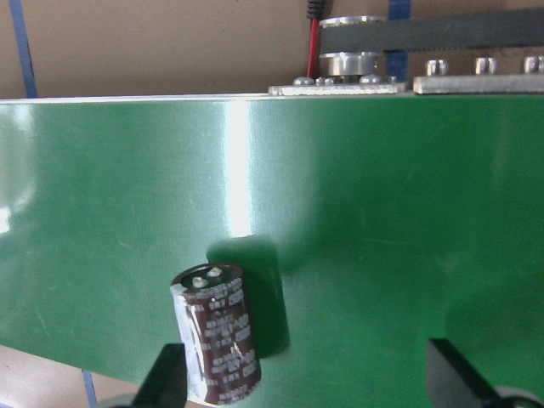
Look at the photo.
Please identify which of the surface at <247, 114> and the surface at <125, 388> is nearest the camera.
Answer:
The surface at <247, 114>
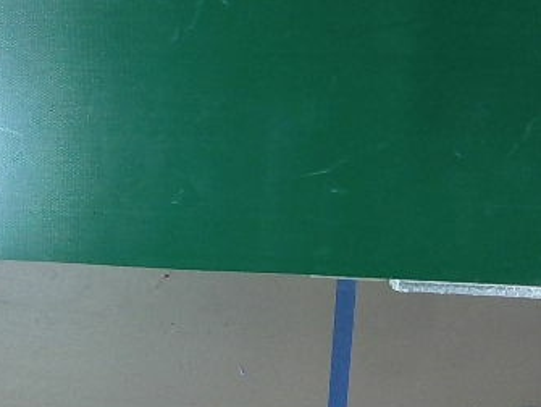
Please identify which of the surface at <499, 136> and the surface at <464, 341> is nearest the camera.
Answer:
The surface at <499, 136>
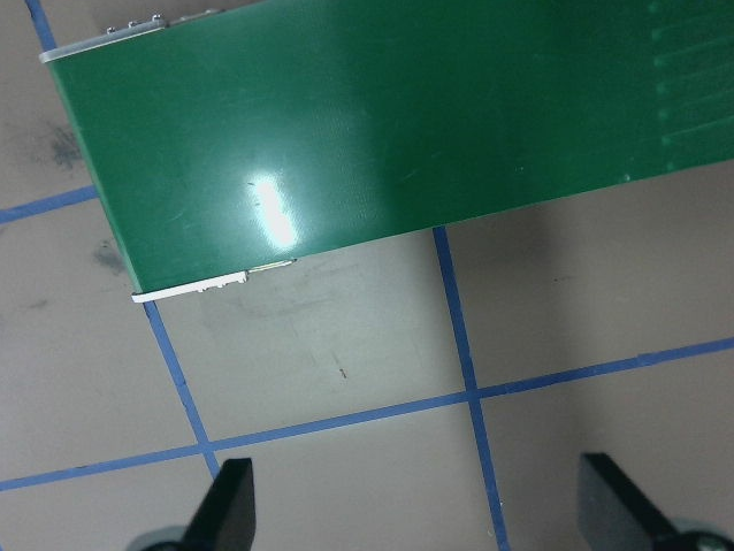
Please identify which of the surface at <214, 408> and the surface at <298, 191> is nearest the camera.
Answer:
The surface at <298, 191>
